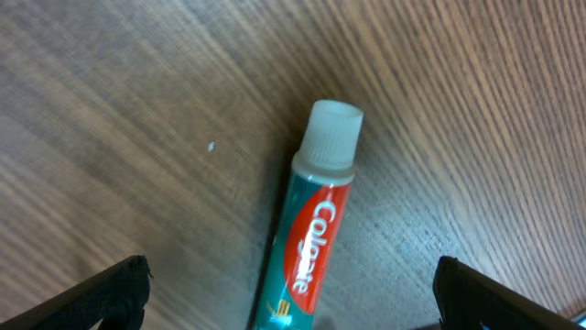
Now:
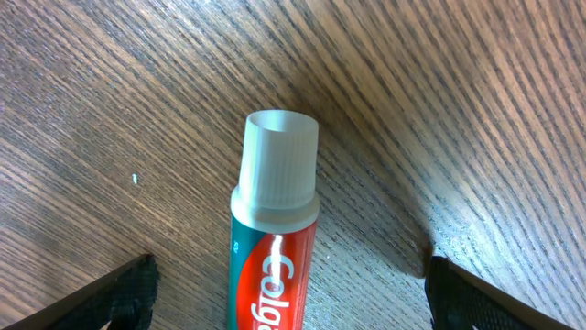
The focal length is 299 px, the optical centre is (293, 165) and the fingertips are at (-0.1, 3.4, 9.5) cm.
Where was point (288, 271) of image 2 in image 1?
[331, 216]
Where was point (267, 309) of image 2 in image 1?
[312, 245]
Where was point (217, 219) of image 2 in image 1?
[268, 182]
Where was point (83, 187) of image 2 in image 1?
[168, 152]
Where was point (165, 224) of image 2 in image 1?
[228, 183]
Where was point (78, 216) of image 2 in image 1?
[158, 175]
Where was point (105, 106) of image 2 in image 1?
[200, 89]
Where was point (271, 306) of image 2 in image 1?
[314, 243]
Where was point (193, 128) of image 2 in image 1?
[263, 110]
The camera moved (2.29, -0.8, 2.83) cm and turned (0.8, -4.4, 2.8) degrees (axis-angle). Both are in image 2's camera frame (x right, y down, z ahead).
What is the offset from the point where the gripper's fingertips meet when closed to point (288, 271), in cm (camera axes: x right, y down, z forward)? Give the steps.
Match in image 1: (331, 216)
Lens distortion: small
Without the rotation = (331, 216) rotated by (-0.8, 4.4, -2.8) degrees = (357, 218)
Parallax in x = 357 - 288 = 69 px
Pixels from centre = 357 - 293 = 64 px
Depth = (focal length · move right - pixels from centre · move ahead) / parallax = (299 · 2.29 - 64 · 2.83) / 69 = (684.71 - 181.12) / 69 = 503.59 / 69 = 7.3 cm
Right of the camera = (x - centre x) · depth / focal length = (288 - 293) · 7.3 / 299 = -0.1 cm
Down from the camera = (y - centre y) · depth / focal length = (271 - 165) · 7.3 / 299 = 2.6 cm
Offset = (right, down, depth) - fingertips = (-0.1, 2.6, 7.3) - (-0.1, 3.4, 9.5) = (0.0, -0.8, -2.2) cm
Between the fingers? maybe
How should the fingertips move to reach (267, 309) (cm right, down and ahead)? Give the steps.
Match in image 1: (312, 245)
Lens distortion: small
Without the rotation = (312, 245) rotated by (-0.8, 4.4, -2.8) degrees = (339, 249)
Parallax in x = 339 - 267 = 72 px
Pixels from centre = 339 - 293 = 46 px
Depth = (focal length · move right - pixels from centre · move ahead) / parallax = (299 · 2.29 - 46 · 2.83) / 72 = (684.71 - 130.18) / 72 = 554.53 / 72 = 7.7 cm
Right of the camera = (x - centre x) · depth / focal length = (267 - 293) · 7.7 / 299 = -0.7 cm
Down from the camera = (y - centre y) · depth / focal length = (309 - 165) · 7.7 / 299 = 3.7 cm
Offset = (right, down, depth) - fingertips = (-0.7, 3.7, 7.7) - (-0.1, 3.4, 9.5) = (-0.6, 0.3, -1.8) cm
Between the fingers? yes
